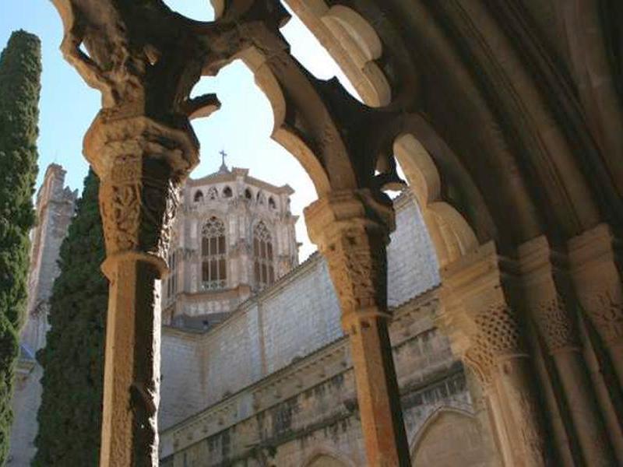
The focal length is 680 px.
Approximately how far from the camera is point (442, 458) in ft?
37.2

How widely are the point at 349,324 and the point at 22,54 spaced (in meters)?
11.2

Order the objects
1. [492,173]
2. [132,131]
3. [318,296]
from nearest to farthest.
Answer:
[132,131]
[492,173]
[318,296]

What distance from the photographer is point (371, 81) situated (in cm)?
406

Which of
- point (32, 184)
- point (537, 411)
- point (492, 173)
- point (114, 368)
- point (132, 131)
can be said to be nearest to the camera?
point (114, 368)

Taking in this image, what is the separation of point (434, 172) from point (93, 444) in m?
6.06

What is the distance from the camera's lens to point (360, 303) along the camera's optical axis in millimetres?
3105

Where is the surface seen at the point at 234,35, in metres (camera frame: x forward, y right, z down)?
(3.19, -0.36, -0.93)

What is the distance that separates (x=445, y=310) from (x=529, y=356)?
0.59m

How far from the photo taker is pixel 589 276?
3.79 metres

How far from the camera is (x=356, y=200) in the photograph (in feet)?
10.8

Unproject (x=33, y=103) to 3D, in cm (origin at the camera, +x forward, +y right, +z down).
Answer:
(1147, -469, -219)

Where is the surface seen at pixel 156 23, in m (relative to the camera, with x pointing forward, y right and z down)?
(2.89, -0.66, -0.89)

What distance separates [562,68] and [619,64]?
43 cm

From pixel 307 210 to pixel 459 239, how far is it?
1.04 meters

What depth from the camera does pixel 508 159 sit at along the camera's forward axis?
4027 millimetres

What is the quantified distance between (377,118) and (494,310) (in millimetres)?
1212

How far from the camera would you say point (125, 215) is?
2465 millimetres

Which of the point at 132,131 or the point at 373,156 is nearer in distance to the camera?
the point at 132,131

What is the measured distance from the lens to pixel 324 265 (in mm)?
19875

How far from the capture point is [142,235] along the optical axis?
243 centimetres

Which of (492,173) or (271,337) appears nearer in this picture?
(492,173)

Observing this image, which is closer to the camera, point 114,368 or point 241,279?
point 114,368
